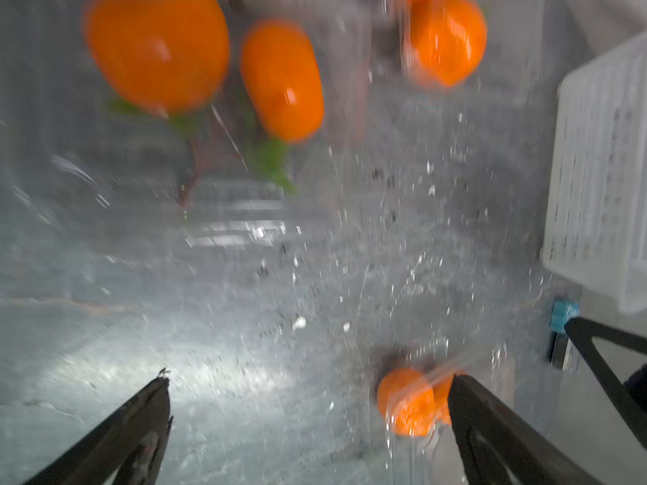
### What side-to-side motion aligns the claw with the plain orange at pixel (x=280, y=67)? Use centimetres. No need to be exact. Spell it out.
Two centimetres left.

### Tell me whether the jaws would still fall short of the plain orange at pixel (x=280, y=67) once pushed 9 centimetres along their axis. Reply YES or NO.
YES.

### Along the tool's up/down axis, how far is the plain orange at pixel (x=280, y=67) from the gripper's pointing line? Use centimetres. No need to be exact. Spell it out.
Nine centimetres up.

